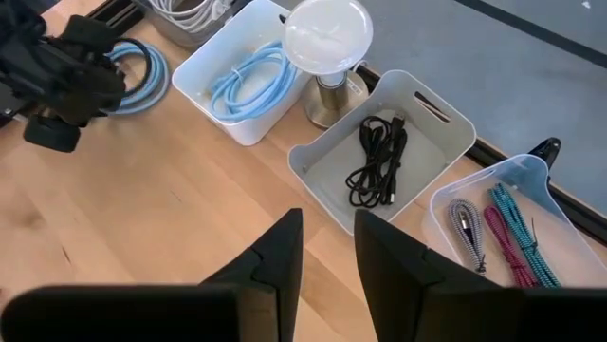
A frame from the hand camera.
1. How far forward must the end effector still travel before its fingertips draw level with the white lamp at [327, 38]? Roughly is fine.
About 25 centimeters.
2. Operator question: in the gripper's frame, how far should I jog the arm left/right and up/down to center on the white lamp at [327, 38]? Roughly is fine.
1 centimeter to the right, 7 centimeters up.
